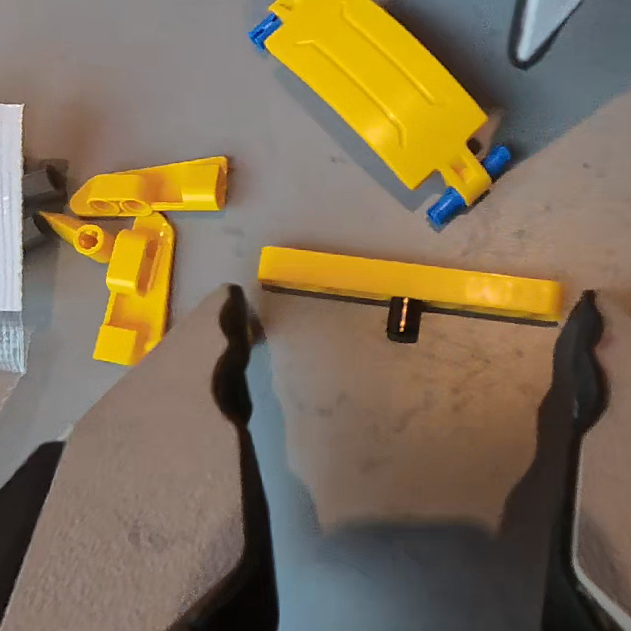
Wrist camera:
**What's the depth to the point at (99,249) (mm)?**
164 millimeters

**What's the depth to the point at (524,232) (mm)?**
151 millimeters

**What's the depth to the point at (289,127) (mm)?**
169 millimeters

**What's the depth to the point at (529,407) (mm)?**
143 millimeters

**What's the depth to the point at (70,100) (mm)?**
182 millimeters

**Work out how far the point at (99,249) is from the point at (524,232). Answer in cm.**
10 centimeters

